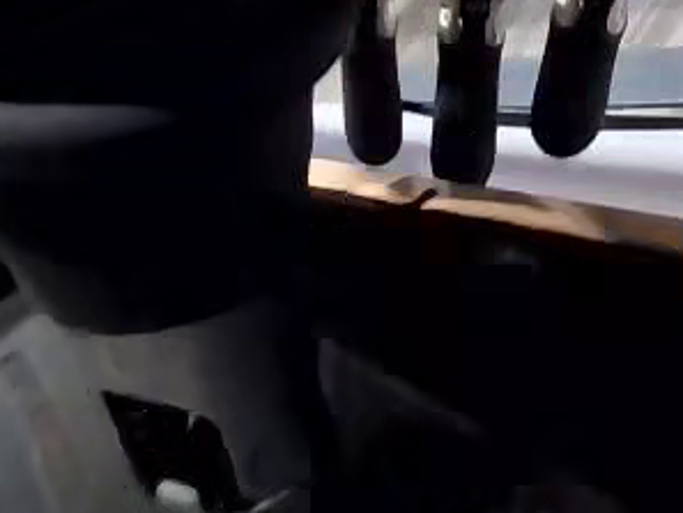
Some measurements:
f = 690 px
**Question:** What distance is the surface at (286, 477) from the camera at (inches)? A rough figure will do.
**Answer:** ~4 in

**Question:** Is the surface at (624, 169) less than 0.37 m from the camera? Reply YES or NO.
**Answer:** YES

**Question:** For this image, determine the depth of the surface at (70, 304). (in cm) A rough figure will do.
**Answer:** ~8 cm

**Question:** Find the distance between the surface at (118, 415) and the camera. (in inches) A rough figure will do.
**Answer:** ~4 in

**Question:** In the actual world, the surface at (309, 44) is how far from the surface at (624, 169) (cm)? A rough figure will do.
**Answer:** ~13 cm

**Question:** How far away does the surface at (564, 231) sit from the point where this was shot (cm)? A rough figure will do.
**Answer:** ~13 cm

